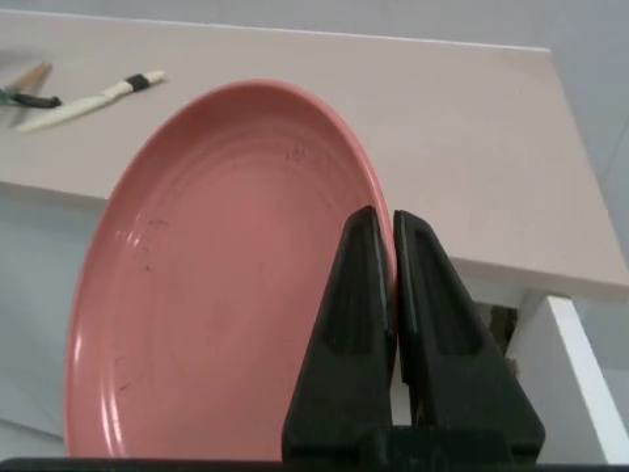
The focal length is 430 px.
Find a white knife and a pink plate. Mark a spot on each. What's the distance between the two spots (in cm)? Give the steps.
White knife: at (142, 80), depth ≈ 57.8 cm
Pink plate: at (247, 181), depth ≈ 18.3 cm
Difference across the image ≈ 30.2 cm
Depth difference = 57.8 - 18.3 = 39.5 cm
Straight-line distance = sqrt(difference across the image^2 + depth difference^2) = sqrt(30.2^2 + 39.5^2) = 49.7 cm
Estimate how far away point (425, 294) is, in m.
0.100
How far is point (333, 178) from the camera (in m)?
0.156
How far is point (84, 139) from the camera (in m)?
0.466
